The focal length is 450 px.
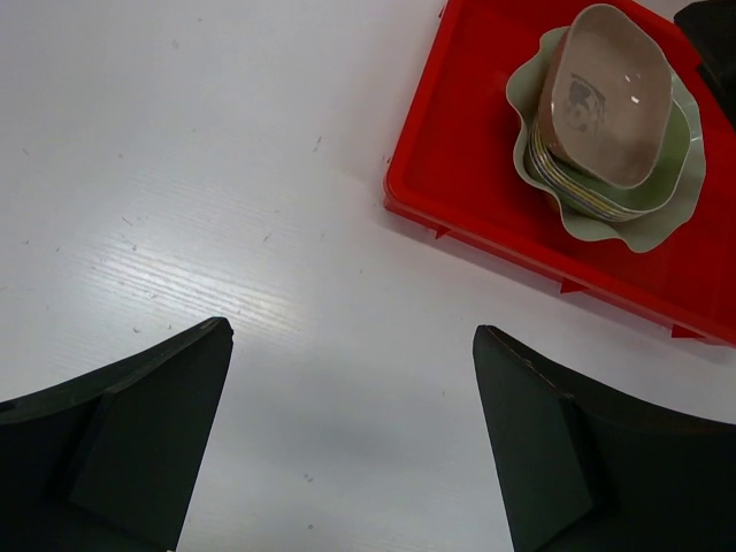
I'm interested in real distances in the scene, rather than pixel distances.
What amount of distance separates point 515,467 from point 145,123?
0.407 metres

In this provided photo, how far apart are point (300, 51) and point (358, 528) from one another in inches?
17.43

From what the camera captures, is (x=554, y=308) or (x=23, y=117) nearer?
(x=23, y=117)

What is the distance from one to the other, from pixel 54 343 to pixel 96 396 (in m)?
0.337

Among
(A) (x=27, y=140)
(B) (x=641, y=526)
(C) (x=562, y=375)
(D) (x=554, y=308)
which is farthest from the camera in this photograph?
(D) (x=554, y=308)

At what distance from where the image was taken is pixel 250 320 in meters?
0.391

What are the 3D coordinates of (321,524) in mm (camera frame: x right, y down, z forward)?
(-40, 209, 384)

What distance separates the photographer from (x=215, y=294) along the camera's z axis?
0.387m

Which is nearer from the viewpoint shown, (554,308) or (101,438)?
(101,438)

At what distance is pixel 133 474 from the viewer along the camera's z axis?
0.091 m

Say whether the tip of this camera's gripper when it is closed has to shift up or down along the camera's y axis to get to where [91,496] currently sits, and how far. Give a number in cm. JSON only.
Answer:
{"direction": "down", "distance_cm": 2.1}

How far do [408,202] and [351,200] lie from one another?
0.085 metres

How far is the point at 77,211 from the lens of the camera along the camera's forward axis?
369 millimetres

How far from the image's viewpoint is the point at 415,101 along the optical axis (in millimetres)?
370

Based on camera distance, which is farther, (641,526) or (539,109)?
(539,109)

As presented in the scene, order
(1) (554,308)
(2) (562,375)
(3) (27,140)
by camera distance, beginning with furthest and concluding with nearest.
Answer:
(1) (554,308)
(3) (27,140)
(2) (562,375)

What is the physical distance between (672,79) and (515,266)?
23.9cm

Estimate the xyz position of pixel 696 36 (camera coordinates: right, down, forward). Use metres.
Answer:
(0.201, -0.150, 0.275)

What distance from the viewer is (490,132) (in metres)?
0.469

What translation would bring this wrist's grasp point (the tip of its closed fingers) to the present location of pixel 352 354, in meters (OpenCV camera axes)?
(-0.008, 0.051, 0.259)

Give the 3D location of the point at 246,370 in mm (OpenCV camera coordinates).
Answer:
(-104, 77, 385)

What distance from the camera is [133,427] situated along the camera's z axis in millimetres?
91

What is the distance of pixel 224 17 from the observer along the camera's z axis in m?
0.420

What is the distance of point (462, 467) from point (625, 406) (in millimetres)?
376

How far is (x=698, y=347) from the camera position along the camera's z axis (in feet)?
1.646

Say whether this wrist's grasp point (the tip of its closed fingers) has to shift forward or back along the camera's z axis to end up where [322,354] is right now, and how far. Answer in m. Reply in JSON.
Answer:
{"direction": "forward", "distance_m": 0.252}

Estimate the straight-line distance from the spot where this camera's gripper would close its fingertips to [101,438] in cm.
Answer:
8.2
